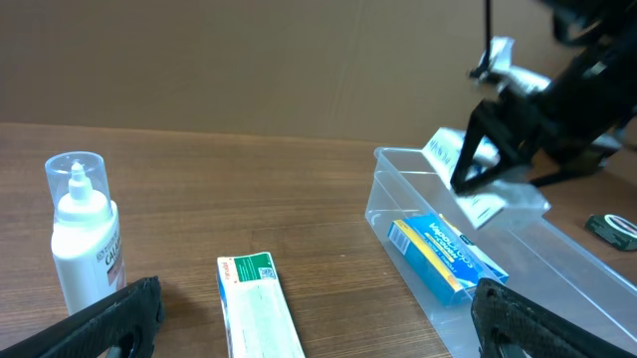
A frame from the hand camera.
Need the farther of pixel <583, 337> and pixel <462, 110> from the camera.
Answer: pixel <462, 110>
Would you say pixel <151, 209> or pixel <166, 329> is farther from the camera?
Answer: pixel <151, 209>
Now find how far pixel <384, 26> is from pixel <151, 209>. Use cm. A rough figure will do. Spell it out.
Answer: forty-eight centimetres
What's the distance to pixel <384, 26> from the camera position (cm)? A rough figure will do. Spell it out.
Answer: fifty-seven centimetres
